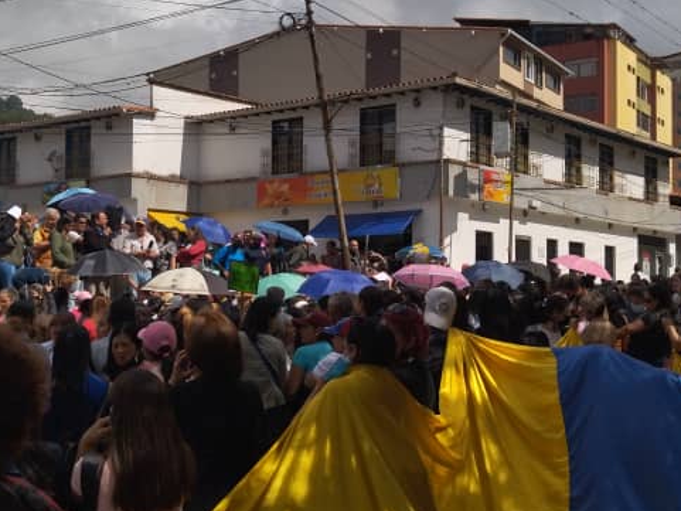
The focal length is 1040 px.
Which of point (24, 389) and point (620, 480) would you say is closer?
point (24, 389)

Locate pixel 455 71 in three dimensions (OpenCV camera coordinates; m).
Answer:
(4.78, -7.70, 43.64)

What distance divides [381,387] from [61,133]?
3983cm

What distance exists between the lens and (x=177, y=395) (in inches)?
201

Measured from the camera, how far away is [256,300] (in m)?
7.42

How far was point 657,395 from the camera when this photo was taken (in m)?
6.04

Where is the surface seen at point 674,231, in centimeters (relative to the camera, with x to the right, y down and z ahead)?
(1621, -117, 5114)

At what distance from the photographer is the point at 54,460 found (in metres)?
4.79

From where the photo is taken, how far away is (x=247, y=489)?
4763 mm

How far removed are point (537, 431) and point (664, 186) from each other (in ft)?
157

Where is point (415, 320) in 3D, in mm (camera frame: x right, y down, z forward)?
(430, 375, 5995)

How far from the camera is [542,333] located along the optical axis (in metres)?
9.31

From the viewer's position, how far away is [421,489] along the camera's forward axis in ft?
18.1

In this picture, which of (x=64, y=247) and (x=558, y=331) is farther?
(x=64, y=247)

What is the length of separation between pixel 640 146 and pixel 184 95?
21075 millimetres

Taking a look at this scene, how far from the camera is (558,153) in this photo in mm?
43720

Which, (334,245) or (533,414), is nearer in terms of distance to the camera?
(533,414)

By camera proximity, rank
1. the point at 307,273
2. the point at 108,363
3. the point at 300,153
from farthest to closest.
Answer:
the point at 300,153 → the point at 307,273 → the point at 108,363

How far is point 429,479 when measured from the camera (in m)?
5.79

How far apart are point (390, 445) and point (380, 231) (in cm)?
3225

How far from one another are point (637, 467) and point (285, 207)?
34526mm

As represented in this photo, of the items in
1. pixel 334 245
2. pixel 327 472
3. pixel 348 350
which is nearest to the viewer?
pixel 327 472

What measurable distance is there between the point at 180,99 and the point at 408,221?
38.5 feet
